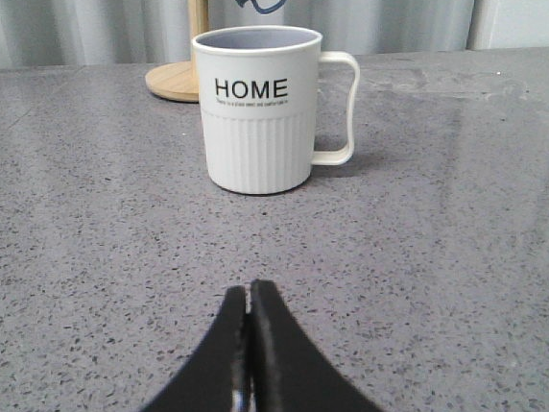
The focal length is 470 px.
To get the cup @ (257, 71) straight ahead of the gripper, up or down in its camera view? Use a full sentence.
Answer: To be aimed dead at the cup @ (257, 71), I should move in my camera view up.
what is distance of the cup @ (257, 71) to the camera
Use a full sentence.
Answer: The distance from the camera to the cup @ (257, 71) is 26 centimetres.
